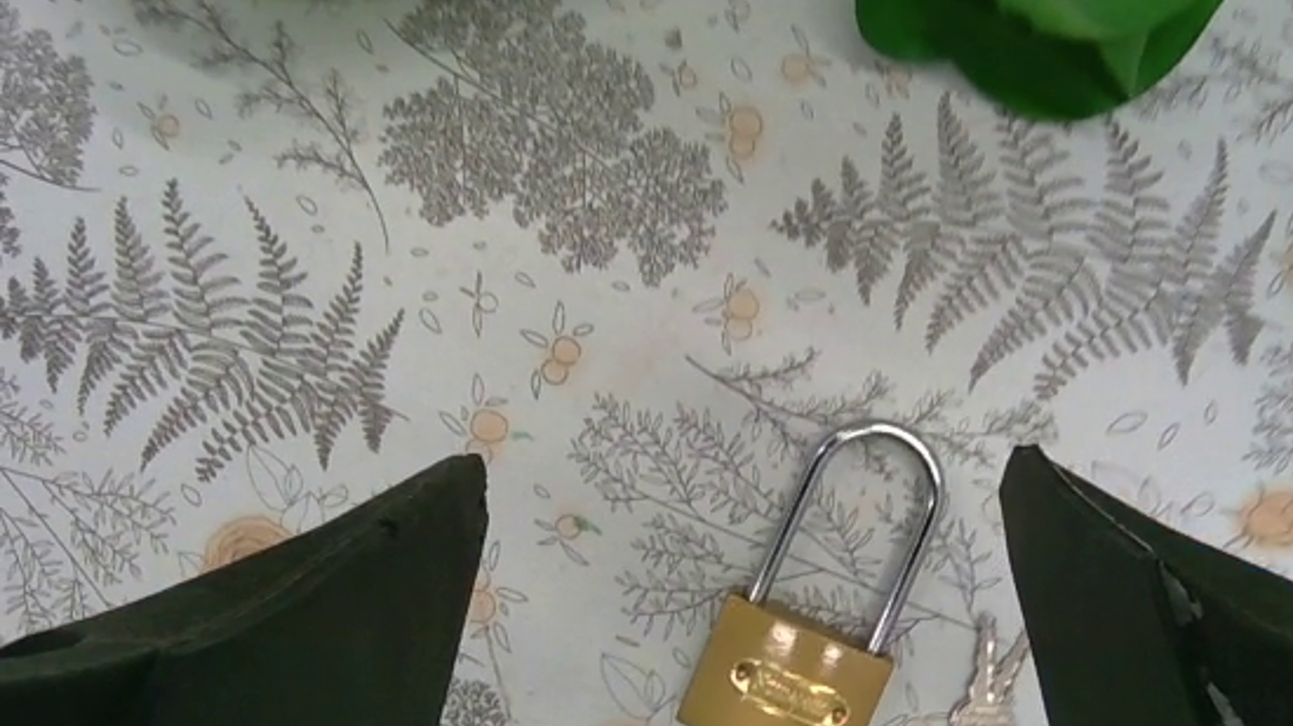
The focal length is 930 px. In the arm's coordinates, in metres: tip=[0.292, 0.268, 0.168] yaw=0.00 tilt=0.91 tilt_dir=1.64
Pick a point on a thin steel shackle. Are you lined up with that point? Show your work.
Thin steel shackle: at (854, 431)
Going straight down, the gripper lands at: (794, 432)
Gap right in the image ~ 0.019 m
Gap up in the image ~ 0.001 m
Image right, in the arm's axes = (cos(yaw), sin(yaw)) = (cos(0.00), sin(0.00)) = (1.000, 0.000)
Image up, in the arm's axes = (-sin(yaw), cos(yaw)) = (0.000, 1.000)
Move = gap right * image right + gap up * image up = 0.019 * (1.000, 0.000) + 0.001 * (0.000, 1.000) = (0.019, 0.001) m
New position = tip + move = (0.292, 0.268) + (0.019, 0.001) = (0.311, 0.269) m
Distance to move = sqrt(0.019**2 + 0.001**2) = 0.019 m
Lined up (within 0.02 m)? 0.019 < 0.02, so yes
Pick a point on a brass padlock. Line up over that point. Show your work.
Brass padlock: at (786, 689)
Going straight down, the gripper lands at: (794, 432)
Gap right in the image ~ -0.002 m
Gap up in the image ~ -0.079 m
Image right, in the arm's axes = (cos(yaw), sin(yaw)) = (cos(0.00), sin(0.00)) = (1.000, 0.000)
Image up, in the arm's axes = (-sin(yaw), cos(yaw)) = (0.000, 1.000)
Move = gap right * image right + gap up * image up = -0.002 * (1.000, 0.000) + (-0.079) * (0.000, 1.000) = (-0.002, -0.079) m
New position = tip + move = (0.292, 0.268) + (-0.002, -0.079) = (0.290, 0.189) m
Distance to move = sqrt((-0.002)**2 + (-0.079)**2) = 0.079 m
Lined up before the move (within 0.02 m)? 0.079 >= 0.02, so no
